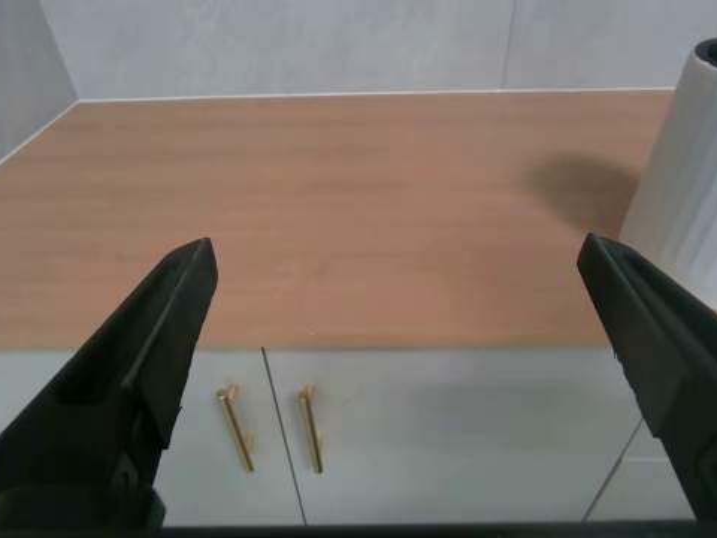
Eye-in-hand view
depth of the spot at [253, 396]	0.508 meters
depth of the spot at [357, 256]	0.517 meters
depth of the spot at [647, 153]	0.699 meters
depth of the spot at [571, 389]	0.499 meters
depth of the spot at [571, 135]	0.755 meters
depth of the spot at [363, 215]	0.582 meters
